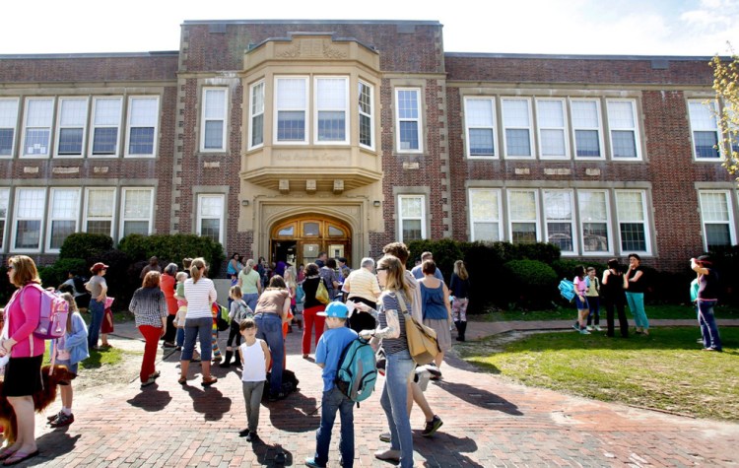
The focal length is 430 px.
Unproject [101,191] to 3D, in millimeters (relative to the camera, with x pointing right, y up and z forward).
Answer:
(-10629, 1683, 16953)

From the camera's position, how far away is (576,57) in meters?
18.2

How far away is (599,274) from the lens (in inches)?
608

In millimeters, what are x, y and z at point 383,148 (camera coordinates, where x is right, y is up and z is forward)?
(551, 3309, 16469)

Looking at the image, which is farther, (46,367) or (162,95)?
(162,95)

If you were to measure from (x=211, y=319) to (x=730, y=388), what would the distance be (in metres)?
7.89

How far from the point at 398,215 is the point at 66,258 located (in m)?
11.6

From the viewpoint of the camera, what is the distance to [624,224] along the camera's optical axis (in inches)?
688

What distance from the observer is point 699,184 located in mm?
17609

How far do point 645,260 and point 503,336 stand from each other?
9.98 meters

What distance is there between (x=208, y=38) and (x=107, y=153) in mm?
6109

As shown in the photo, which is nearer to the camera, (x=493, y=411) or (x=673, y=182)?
(x=493, y=411)

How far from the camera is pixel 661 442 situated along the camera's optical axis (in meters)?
4.68

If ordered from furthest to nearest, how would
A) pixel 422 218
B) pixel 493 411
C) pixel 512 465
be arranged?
pixel 422 218
pixel 493 411
pixel 512 465

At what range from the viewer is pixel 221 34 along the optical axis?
16.9 m

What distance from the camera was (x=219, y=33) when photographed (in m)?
16.9

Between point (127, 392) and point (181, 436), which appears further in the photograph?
point (127, 392)

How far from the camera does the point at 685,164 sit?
699 inches

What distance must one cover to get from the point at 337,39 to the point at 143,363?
13.1m

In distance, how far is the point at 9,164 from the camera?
670 inches

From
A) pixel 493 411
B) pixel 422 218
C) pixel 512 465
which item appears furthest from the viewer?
pixel 422 218

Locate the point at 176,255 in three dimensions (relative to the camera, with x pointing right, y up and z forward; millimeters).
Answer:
(-6264, -705, 13875)

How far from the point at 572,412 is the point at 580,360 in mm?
2707
